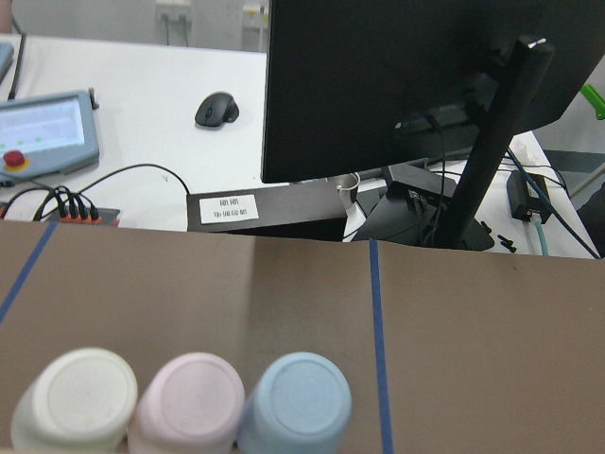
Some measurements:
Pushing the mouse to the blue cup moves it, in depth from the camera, closer
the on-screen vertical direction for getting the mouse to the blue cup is down
